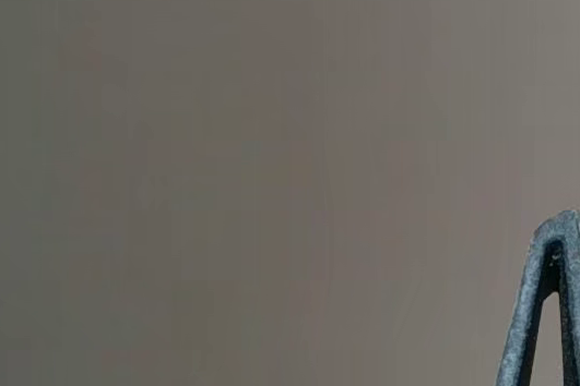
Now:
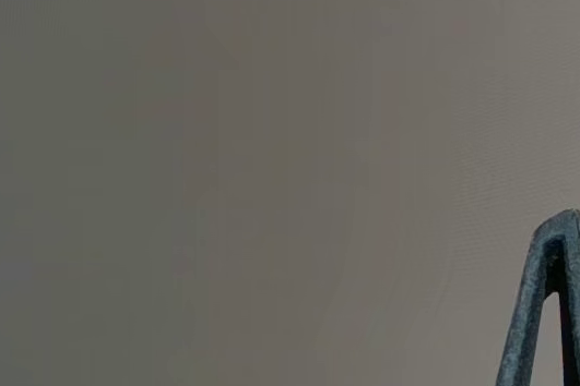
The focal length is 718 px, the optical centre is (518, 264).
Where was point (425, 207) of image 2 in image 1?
[369, 332]
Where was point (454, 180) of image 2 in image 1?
[391, 311]
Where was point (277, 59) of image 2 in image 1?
[217, 214]
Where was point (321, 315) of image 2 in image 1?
out of view
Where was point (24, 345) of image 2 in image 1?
out of view
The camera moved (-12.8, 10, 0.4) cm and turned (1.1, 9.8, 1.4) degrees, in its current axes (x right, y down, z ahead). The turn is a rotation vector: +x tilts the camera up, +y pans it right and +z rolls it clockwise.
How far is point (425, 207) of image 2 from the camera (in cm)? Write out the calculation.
Same point in image 1: (369, 332)
Lens distortion: small
With the camera's turn undone = (369, 332) rotated by (-1.1, -9.8, -1.4) degrees = (236, 355)
Parallax in x = 236 - 425 = -189 px
Pixels from centre = 236 - 518 = -282 px
Depth = (focal length × move right - pixels from centre × move ahead) / parallax = (718 × (-12.8) - (-282) × 0.4) / (-189) = (-9190.4 - (-112.8)) / (-189) = -9077.6 / (-189) = 48.0 cm
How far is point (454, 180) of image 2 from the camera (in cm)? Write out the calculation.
Same point in image 1: (391, 311)
Lens distortion: small
With the camera's turn undone = (391, 311) rotated by (-1.1, -9.8, -1.4) degrees = (260, 332)
Parallax in x = 260 - 454 = -194 px
Pixels from centre = 260 - 518 = -258 px
Depth = (focal length × move right - pixels from centre × move ahead) / parallax = (718 × (-12.8) - (-258) × 0.4) / (-194) = (-9190.4 - (-103.2)) / (-194) = -9087.2 / (-194) = 46.8 cm
